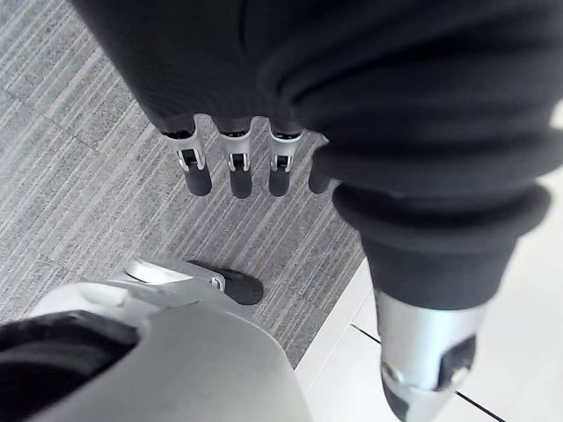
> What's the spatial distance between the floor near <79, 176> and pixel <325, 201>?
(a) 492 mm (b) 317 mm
a
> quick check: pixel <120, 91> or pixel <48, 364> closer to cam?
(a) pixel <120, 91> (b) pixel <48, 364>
b
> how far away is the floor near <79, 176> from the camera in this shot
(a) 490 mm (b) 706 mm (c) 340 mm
a
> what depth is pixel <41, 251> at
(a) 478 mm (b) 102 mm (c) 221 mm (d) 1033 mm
a
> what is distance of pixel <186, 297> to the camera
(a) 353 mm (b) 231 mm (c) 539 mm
b
